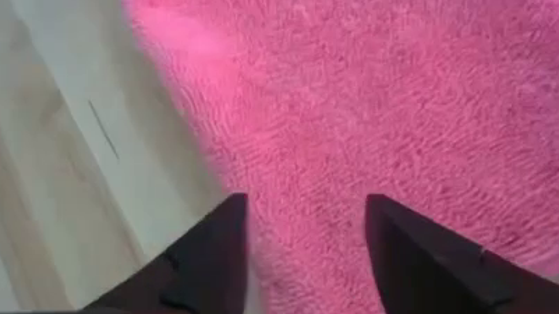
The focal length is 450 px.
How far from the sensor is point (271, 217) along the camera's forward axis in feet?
0.53

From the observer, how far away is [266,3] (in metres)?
0.18

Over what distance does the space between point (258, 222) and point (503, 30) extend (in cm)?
10.5

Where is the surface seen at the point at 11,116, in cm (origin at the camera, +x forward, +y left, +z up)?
(24.1, 14.4, 2.2)

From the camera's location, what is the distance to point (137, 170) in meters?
0.20

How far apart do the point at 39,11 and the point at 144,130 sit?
11.2cm

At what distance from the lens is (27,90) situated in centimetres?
24.0

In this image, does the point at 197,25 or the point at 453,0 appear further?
the point at 197,25

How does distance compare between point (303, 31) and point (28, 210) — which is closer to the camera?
point (303, 31)

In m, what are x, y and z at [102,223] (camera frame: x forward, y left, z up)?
(0.202, 0.079, -0.030)

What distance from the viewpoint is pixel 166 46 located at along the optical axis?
0.19 m

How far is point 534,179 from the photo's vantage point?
0.14 meters

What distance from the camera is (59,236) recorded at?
0.21 meters

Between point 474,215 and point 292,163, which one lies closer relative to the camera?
point 474,215

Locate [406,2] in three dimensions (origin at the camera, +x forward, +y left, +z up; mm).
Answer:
(162, -46, 56)

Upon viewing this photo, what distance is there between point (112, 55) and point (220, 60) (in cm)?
7.0

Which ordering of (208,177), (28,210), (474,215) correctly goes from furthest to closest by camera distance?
1. (28,210)
2. (208,177)
3. (474,215)

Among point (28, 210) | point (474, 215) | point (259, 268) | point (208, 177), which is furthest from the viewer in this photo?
point (28, 210)

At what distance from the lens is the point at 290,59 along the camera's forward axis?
0.575 feet

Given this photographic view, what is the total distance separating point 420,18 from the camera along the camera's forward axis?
159 millimetres

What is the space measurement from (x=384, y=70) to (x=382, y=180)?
39 millimetres

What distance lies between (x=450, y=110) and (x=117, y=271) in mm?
148

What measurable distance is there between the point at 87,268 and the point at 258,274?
8.7 cm
